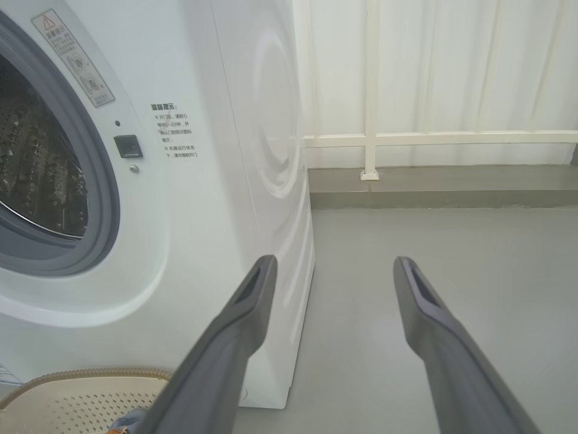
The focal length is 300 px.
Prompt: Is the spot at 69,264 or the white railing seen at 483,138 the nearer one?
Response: The spot at 69,264

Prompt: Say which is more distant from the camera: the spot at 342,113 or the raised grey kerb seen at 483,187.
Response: The spot at 342,113

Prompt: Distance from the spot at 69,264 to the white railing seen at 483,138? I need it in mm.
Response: ~1245 millimeters

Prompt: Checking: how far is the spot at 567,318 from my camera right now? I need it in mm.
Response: ~558 millimeters

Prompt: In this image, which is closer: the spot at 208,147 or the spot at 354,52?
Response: The spot at 208,147

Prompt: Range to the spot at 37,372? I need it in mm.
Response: ~545 millimeters

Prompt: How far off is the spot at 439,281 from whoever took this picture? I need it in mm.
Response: ~722 millimeters

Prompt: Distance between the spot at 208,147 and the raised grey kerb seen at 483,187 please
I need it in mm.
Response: ~1071 millimeters

